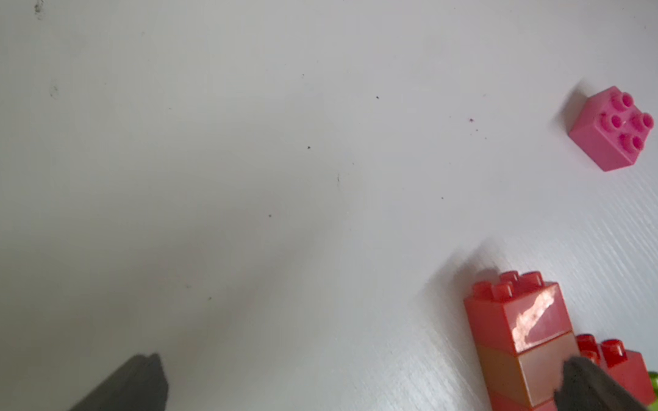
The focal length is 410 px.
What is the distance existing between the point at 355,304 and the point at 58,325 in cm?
11.4

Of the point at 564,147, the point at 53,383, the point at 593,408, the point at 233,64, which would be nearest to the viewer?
the point at 593,408

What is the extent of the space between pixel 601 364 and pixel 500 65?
14.8cm

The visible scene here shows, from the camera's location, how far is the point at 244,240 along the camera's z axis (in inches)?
7.19

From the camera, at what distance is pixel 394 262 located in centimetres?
19.6

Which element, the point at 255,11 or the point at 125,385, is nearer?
the point at 125,385

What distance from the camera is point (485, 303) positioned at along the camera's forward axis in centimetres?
18.4

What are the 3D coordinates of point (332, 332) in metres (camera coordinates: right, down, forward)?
(0.002, 0.050, 0.186)

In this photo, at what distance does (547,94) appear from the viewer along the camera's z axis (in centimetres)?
22.6

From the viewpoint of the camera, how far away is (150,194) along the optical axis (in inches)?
6.97

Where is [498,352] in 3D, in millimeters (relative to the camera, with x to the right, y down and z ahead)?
(75, 59, 183)

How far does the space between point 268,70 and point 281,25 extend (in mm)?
24

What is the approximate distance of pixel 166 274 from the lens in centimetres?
17.5

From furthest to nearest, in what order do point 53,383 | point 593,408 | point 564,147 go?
point 564,147
point 53,383
point 593,408

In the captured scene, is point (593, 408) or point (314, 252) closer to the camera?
point (593, 408)

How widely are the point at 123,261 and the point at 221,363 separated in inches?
2.13

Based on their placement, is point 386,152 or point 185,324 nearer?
point 185,324

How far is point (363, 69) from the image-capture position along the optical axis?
203 millimetres

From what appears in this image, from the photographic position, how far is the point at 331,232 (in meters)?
0.191

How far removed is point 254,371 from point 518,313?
11.1cm

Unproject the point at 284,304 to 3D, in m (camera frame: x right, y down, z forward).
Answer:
(-0.018, 0.038, 0.184)

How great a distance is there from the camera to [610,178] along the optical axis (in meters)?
0.229

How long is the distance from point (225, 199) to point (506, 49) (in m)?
0.175
